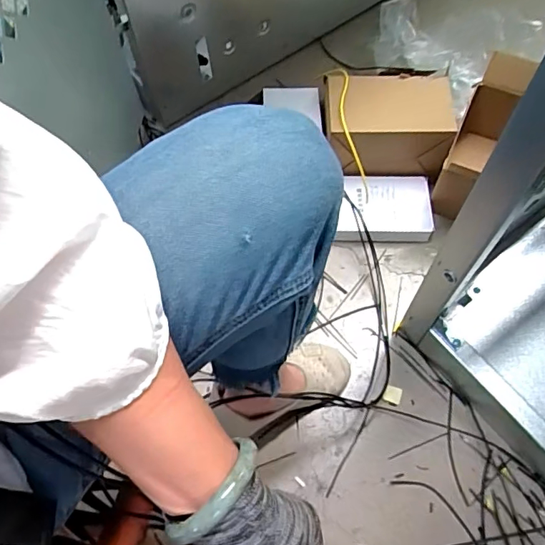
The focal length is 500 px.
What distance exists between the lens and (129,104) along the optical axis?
0.96 metres

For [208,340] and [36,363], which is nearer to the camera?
[36,363]

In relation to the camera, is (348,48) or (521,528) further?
(348,48)

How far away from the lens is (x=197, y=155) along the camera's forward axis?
0.30 m

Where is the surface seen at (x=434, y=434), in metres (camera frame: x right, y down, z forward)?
(0.226, 0.226, 0.700)

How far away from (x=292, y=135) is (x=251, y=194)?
46mm

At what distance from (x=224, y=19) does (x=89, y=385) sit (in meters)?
0.89

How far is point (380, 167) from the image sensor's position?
85.5cm

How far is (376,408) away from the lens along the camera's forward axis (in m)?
0.72

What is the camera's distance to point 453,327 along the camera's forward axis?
2.558 feet

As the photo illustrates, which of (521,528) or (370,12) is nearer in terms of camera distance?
(521,528)

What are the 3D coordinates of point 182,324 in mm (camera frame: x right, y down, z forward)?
(-57, 33, 317)

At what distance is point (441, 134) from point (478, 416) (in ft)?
1.40

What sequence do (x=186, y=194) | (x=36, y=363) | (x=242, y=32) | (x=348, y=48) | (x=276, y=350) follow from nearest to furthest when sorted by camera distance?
1. (x=36, y=363)
2. (x=186, y=194)
3. (x=276, y=350)
4. (x=242, y=32)
5. (x=348, y=48)

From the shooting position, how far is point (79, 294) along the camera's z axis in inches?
9.86

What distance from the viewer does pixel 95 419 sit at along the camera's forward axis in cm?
26.9

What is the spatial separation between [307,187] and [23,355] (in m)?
0.18

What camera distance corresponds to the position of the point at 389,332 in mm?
771

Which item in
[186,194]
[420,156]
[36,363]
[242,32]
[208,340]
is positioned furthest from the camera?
[242,32]

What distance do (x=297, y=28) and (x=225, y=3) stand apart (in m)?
0.18

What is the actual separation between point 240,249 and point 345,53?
921 millimetres

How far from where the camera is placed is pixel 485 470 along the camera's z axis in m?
0.68

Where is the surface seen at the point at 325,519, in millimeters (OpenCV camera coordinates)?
(69, 322, 653)
